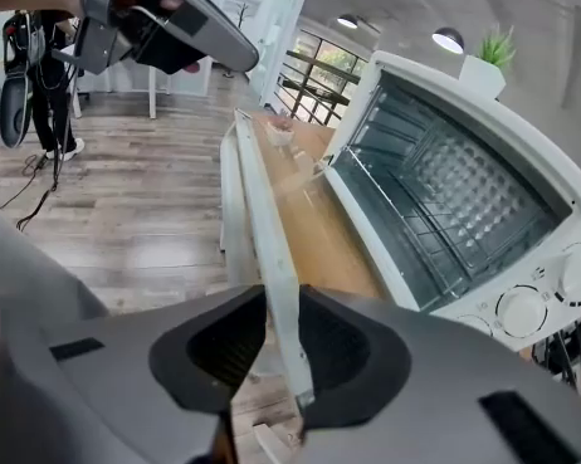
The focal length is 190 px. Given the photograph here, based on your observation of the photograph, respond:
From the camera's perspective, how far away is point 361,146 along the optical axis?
35.2 cm

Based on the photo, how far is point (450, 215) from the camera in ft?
1.194

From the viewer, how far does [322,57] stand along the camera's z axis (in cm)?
383.7

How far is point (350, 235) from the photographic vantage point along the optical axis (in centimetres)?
32.3

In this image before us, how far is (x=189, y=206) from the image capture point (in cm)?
112.7

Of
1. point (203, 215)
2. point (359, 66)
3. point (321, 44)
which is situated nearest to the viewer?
point (203, 215)

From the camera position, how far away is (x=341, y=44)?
346.8 cm

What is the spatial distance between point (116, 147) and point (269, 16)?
3280mm

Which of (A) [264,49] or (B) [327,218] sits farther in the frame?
(A) [264,49]

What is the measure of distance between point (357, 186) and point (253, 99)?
10.247 ft

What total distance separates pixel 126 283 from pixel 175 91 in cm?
264.9

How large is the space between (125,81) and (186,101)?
3.228 ft

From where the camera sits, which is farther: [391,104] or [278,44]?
[278,44]

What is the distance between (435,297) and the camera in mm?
240

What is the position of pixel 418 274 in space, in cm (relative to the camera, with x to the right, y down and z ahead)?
(19.2, 7.1, 26.3)

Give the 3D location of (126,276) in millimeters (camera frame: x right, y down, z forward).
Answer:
(-809, 256, 779)

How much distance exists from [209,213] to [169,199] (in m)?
0.292

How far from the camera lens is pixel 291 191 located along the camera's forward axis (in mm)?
341

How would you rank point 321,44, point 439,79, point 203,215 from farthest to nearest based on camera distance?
1. point 321,44
2. point 203,215
3. point 439,79

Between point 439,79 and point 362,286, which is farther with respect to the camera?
point 362,286

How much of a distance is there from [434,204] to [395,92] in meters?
0.277

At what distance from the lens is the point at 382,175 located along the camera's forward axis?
440 millimetres

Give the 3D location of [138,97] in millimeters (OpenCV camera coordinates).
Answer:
(-1998, -1662, 1651)
